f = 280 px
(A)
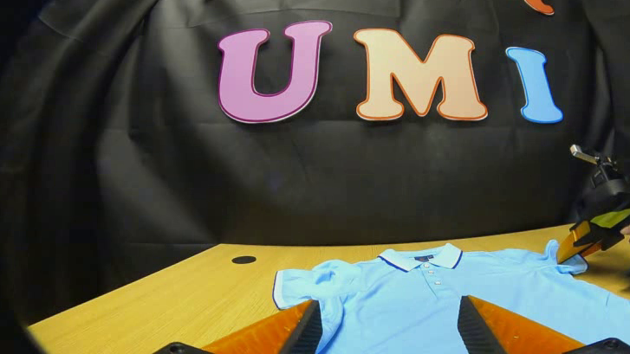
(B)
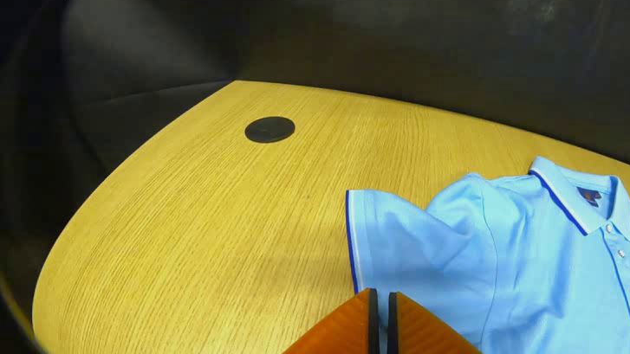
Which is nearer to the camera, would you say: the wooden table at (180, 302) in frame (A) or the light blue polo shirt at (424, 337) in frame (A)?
light blue polo shirt

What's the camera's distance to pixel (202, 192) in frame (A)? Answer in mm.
690

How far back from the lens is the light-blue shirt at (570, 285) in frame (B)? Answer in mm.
124

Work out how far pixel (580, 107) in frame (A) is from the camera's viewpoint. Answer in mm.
522

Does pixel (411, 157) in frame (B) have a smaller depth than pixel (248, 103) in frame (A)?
yep

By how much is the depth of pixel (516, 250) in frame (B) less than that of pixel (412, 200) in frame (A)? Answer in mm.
450

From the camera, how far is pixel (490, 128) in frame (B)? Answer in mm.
305

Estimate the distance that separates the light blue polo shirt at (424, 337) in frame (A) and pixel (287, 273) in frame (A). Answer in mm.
259

